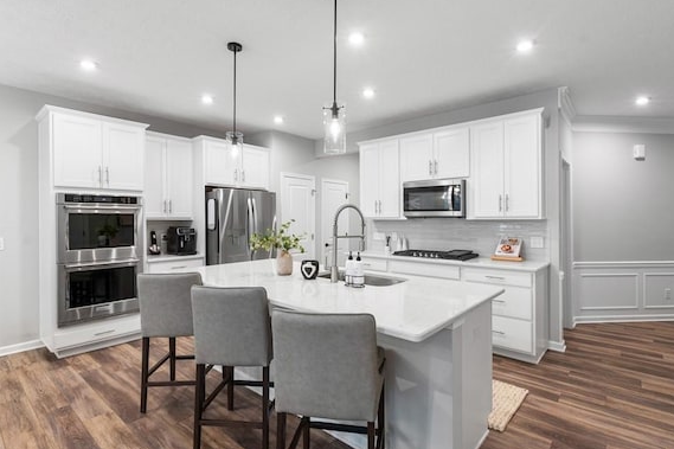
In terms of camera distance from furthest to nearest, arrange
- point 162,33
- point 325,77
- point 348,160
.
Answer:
1. point 348,160
2. point 325,77
3. point 162,33

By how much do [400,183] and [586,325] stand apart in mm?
3018

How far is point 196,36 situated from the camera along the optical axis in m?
2.59

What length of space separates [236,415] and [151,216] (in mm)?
2817

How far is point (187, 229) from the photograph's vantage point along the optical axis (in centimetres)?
456

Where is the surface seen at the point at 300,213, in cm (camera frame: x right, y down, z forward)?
(-59, -17, 569)

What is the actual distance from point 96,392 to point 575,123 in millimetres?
5953

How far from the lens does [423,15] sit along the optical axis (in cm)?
232

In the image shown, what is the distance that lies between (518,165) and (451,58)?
1.34 m

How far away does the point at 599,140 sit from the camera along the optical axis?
4683 millimetres

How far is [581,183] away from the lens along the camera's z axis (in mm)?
4675

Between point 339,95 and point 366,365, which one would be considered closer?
point 366,365

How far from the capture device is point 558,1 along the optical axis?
215 cm

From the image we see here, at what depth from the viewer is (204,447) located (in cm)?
211

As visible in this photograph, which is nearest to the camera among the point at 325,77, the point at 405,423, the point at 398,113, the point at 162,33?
the point at 405,423

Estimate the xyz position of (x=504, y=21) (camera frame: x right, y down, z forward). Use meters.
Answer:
(1.13, -1.37, 2.38)

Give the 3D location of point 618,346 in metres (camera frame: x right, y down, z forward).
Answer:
(3.02, 1.30, 3.74)

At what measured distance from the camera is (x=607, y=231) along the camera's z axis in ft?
15.3

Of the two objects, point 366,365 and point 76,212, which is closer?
point 366,365

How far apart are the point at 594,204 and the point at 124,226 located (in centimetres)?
581

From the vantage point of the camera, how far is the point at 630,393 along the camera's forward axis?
2.72 m

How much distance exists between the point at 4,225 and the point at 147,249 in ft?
4.28
